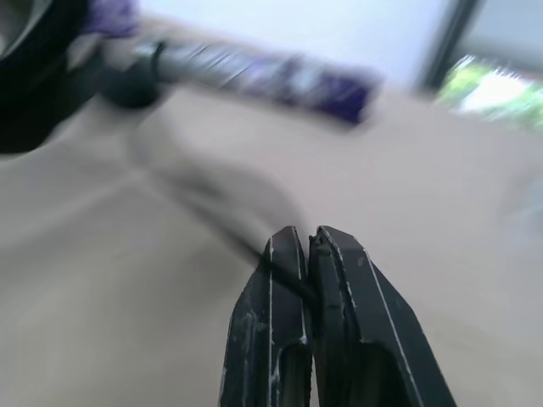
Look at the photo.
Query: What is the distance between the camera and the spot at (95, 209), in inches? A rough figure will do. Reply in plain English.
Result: The spot at (95, 209) sits 7 inches from the camera.
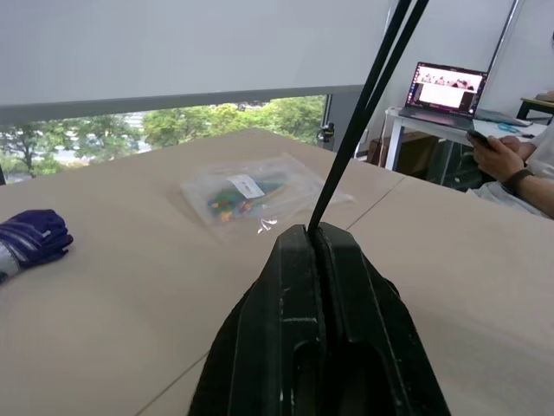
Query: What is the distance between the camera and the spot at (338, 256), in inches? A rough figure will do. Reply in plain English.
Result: The spot at (338, 256) sits 3 inches from the camera.
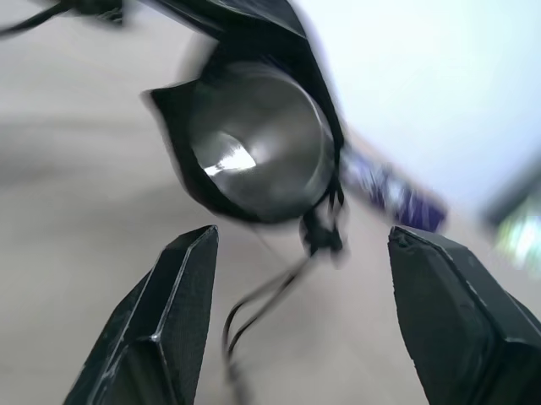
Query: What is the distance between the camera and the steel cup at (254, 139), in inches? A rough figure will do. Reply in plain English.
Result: The steel cup at (254, 139) sits 5 inches from the camera.
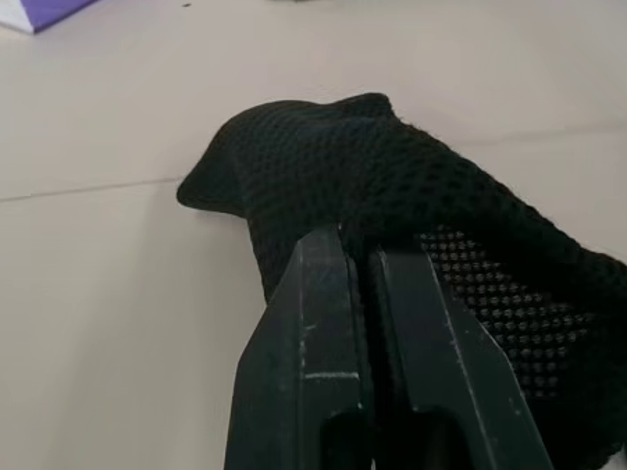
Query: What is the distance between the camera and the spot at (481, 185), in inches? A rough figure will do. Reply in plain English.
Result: The spot at (481, 185) sits 4 inches from the camera.
